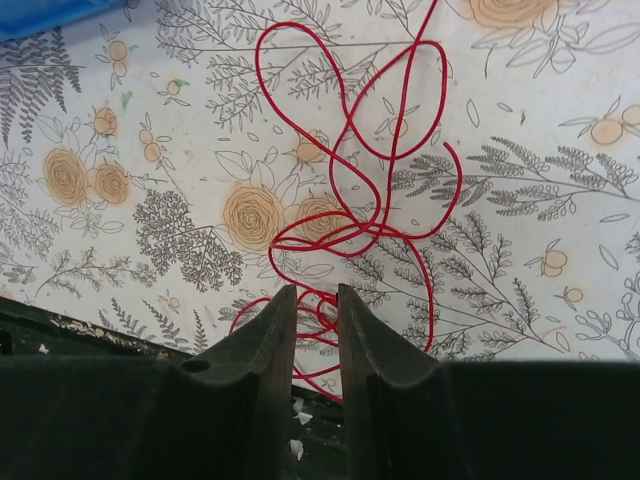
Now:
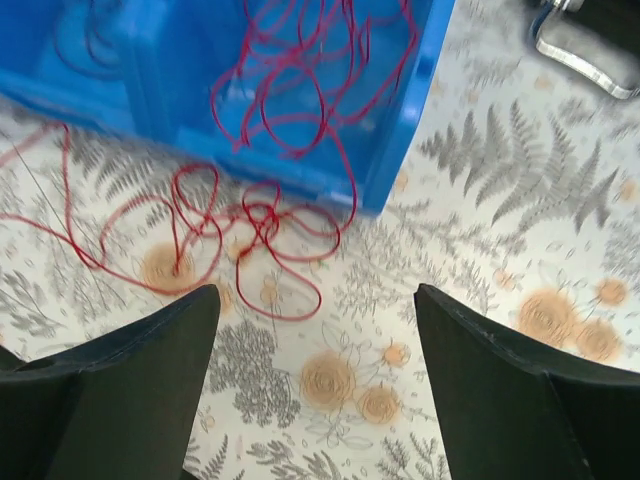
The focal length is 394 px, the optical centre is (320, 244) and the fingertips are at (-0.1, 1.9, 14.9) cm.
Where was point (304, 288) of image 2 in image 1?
[178, 124]
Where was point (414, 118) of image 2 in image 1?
out of view
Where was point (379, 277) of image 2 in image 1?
[246, 59]
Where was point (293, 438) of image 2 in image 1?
[251, 291]
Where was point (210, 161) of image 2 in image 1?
out of view
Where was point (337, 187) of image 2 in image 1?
out of view
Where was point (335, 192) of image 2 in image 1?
out of view
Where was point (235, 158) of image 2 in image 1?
out of view
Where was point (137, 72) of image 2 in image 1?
out of view
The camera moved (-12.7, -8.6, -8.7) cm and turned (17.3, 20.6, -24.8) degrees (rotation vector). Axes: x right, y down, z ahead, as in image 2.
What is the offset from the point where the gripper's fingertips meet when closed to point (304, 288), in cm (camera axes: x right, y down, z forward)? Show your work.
Same point in image 1: (178, 124)
Lens distortion: small
With the camera's turn undone = (178, 124) rotated by (-17.3, -20.6, 24.8) degrees = (60, 147)
Disparity in x = 60 − 304 = -244 px
Pixels from centre = 60 − 320 = -260 px
Depth = (focal length × move right − pixels from centre × move ahead) / disparity = (394 × (-12.7) − (-260) × (-8.7)) / (-244) = (-5003.8 − 2262) / (-244) = -7265.8 / (-244) = 29.8 cm
Right of the camera = (x − centre x) × depth / focal length = (304 − 320) × 29.8 / 394 = -1.2 cm
Down from the camera = (y − centre y) × depth / focal length = (288 − 244) × 29.8 / 394 = 3.3 cm
Offset = (right, down, depth) − fingertips = (-1.2, 3.3, 29.8) − (-0.1, 1.9, 14.9) = (-1.1, 1.4, 14.9) cm
Between the fingers? no
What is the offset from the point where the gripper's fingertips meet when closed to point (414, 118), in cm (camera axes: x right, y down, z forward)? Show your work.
Same point in image 1: out of view, so can't triangulate
Depth by eye ≈ 19.4 cm
Right of the camera = (x − centre x) × depth / focal length = (414 − 320) × 19.4 / 394 = 4.6 cm
Down from the camera = (y − centre y) × depth / focal length = (118 − 244) × 19.4 / 394 = -6.2 cm
Offset = (right, down, depth) − fingertips = (4.6, -6.2, 19.4) − (-0.1, 1.9, 14.9) = (4.7, -8.1, 4.5) cm
Between the fingers? no
